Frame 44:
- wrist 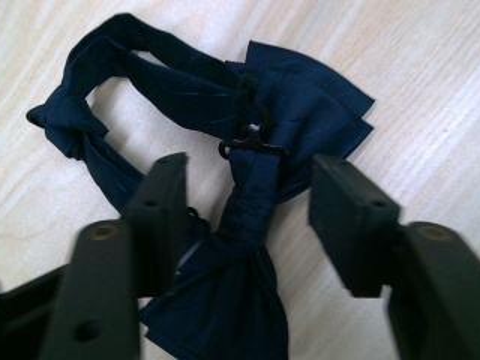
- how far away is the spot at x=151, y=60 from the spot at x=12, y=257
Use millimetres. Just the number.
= 99
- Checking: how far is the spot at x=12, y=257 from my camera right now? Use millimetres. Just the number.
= 131
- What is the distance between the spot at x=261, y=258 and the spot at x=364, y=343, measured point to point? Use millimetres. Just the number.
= 55
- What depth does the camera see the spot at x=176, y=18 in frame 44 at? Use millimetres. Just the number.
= 126
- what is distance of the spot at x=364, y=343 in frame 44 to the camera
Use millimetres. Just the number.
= 122
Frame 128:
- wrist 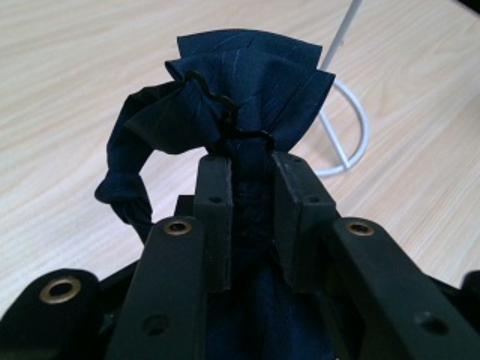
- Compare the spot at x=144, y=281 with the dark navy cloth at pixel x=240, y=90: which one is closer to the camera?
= spot at x=144, y=281
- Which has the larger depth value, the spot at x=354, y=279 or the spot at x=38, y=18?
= spot at x=38, y=18
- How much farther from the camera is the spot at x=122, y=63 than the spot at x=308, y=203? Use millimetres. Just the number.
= 224
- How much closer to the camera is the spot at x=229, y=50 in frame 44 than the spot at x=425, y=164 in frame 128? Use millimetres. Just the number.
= 195
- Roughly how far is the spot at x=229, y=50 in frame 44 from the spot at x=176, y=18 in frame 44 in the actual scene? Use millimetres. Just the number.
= 24
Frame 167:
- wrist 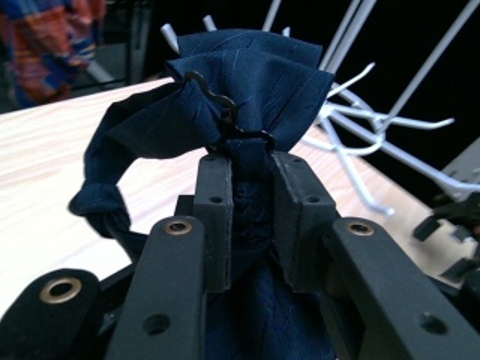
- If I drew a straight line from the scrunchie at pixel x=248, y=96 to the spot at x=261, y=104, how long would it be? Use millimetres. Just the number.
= 7
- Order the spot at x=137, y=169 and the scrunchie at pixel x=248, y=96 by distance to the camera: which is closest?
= scrunchie at pixel x=248, y=96
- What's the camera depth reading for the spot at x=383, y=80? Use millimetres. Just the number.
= 816
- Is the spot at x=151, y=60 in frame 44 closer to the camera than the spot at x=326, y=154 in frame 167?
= yes
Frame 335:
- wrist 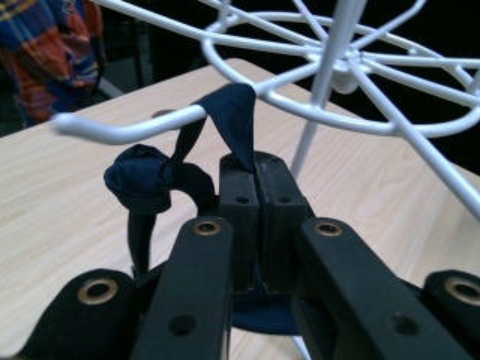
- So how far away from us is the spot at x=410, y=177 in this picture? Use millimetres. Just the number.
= 432
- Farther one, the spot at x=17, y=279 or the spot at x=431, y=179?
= spot at x=431, y=179
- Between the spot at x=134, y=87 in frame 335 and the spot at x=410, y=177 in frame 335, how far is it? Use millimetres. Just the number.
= 1540
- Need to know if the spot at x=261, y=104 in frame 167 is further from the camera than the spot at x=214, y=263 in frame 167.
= yes
